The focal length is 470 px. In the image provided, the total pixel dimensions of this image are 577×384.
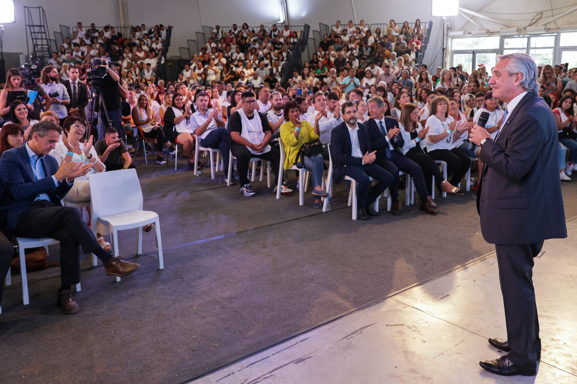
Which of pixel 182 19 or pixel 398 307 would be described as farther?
pixel 182 19

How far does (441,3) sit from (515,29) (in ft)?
7.23

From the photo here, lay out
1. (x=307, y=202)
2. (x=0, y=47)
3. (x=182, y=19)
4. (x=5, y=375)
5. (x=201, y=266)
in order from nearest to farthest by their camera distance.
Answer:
(x=5, y=375) < (x=201, y=266) < (x=307, y=202) < (x=0, y=47) < (x=182, y=19)

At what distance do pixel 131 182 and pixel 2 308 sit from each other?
4.03ft

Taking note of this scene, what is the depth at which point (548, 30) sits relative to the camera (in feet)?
41.9

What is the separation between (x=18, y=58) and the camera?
14890mm

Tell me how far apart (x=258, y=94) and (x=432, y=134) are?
2887 mm

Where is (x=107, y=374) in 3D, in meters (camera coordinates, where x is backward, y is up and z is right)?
(-2.29, -0.88, -0.87)

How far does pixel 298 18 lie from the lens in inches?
717

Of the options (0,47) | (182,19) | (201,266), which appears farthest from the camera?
(182,19)

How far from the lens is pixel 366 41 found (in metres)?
14.6

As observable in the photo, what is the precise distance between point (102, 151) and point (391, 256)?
9.83 feet

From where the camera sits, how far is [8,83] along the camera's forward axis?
18.0 ft

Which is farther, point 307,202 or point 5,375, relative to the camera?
point 307,202

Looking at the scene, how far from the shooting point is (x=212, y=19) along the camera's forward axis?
17845mm

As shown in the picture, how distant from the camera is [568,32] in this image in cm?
1269

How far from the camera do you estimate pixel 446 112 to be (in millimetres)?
5762

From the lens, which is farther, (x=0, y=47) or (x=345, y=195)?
(x=0, y=47)

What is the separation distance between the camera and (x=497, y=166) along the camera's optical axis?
6.78ft

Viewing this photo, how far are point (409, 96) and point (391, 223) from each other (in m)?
2.11

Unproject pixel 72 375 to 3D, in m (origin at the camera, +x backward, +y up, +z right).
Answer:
(-2.28, -0.88, -1.04)

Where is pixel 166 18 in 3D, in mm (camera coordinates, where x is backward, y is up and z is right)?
(-17212, 6423, -4507)

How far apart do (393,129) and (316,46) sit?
12.7 metres
